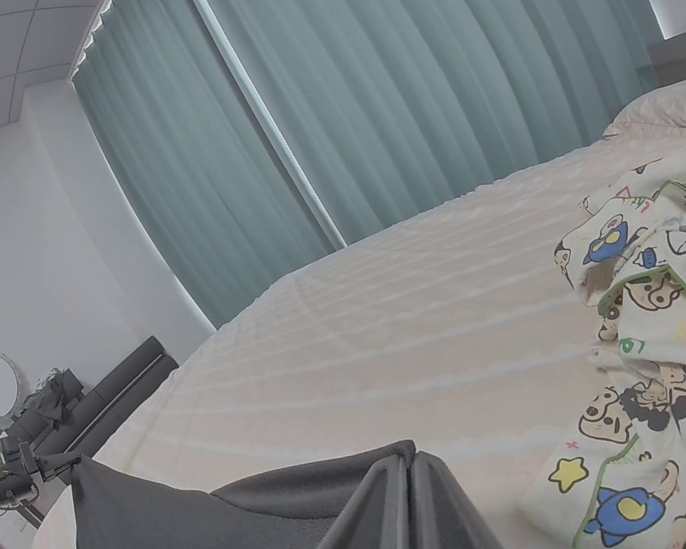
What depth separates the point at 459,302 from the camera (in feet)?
1.236

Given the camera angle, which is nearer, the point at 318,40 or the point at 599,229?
the point at 599,229

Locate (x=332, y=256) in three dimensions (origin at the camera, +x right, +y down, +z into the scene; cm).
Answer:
(-4.5, -7.8, 132.4)

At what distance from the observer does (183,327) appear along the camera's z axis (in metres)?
2.436

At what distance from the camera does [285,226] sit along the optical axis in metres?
1.797

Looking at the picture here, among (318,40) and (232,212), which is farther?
(232,212)

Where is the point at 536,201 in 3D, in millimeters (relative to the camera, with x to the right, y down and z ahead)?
(393, -161, 543)

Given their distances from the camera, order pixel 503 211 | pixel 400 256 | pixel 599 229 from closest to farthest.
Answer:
pixel 599 229
pixel 503 211
pixel 400 256

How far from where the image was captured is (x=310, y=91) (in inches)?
54.62

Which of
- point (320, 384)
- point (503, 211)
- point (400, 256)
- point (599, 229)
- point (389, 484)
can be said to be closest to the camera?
point (389, 484)

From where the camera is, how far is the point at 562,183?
55.8 centimetres

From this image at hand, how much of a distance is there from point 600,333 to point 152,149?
97.59 inches

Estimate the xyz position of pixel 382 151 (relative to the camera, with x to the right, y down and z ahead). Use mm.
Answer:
(172, -579, 1378)

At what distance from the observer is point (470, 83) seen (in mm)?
1088

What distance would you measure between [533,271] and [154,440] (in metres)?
0.784

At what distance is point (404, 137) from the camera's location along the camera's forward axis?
1308mm

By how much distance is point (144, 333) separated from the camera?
2.218 m

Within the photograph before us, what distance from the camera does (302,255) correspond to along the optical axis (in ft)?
6.028

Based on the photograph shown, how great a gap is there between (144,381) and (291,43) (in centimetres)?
226.4

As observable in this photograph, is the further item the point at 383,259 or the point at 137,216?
the point at 137,216

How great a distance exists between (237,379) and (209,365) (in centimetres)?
30.0

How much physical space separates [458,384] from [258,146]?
1.699 meters

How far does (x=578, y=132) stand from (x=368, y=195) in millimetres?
1010
